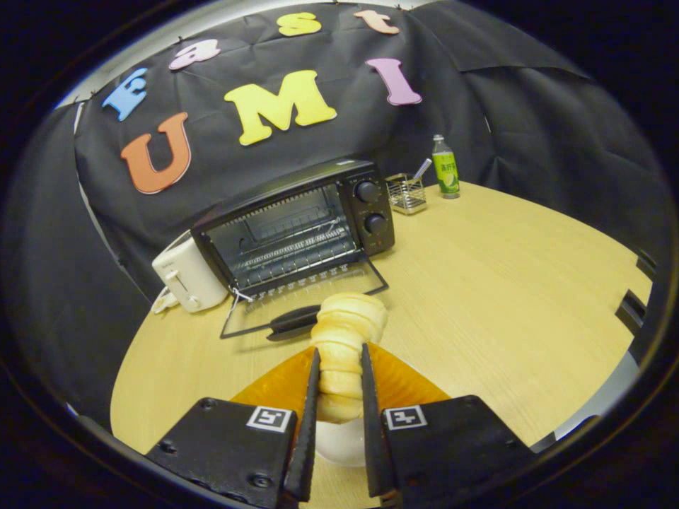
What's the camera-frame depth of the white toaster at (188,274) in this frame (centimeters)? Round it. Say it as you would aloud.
Thirty-eight centimetres

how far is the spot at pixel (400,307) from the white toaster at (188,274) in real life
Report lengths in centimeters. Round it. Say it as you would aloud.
Thirty-nine centimetres

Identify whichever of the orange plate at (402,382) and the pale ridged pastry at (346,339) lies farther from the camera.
The pale ridged pastry

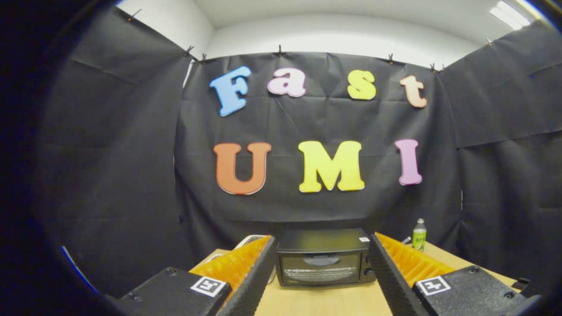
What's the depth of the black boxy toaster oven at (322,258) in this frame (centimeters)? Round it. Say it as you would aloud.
Forty-nine centimetres

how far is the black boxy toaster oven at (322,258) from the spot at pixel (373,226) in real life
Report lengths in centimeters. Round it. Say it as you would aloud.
Fifty-four centimetres

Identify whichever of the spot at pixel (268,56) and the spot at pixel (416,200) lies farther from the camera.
The spot at pixel (268,56)

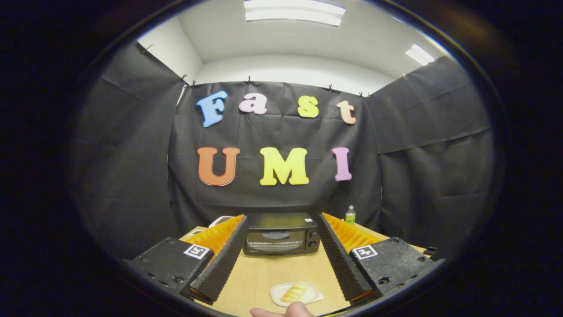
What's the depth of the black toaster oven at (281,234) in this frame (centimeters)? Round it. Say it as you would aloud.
Forty-eight centimetres

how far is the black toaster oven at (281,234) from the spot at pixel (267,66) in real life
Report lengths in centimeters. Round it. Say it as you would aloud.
One hundred sixty-five centimetres

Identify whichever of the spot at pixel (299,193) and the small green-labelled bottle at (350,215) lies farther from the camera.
The spot at pixel (299,193)

